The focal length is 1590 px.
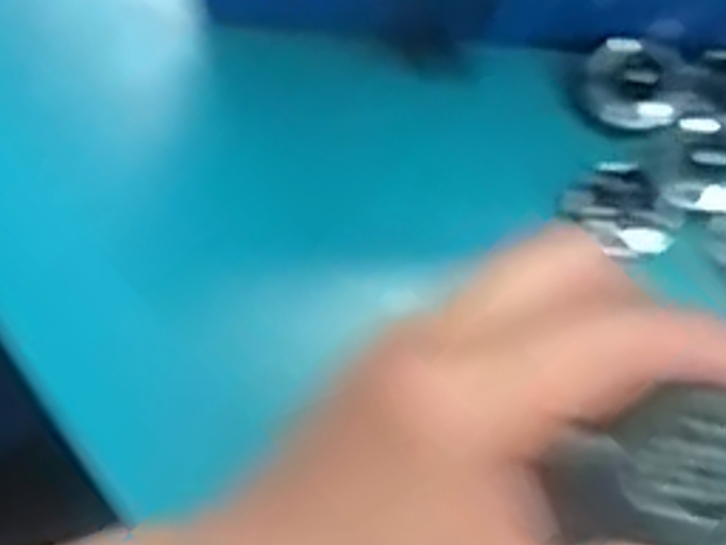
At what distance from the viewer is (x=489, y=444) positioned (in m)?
0.314

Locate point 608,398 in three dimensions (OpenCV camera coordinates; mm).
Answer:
(49, 25, 317)

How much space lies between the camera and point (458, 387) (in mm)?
314

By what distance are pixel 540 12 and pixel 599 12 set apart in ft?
0.054

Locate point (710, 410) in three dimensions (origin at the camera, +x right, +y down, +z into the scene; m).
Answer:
(0.072, 0.028, 0.328)

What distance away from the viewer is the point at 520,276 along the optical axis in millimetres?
329

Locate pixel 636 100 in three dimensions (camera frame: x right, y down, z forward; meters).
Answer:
(0.072, -0.045, 0.421)

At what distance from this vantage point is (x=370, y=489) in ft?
1.038

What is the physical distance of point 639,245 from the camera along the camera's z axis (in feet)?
1.330

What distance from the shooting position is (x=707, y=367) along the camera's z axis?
32.0 cm

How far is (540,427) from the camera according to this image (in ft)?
1.036

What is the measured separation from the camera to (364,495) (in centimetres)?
31.6

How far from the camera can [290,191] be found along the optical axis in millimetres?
475
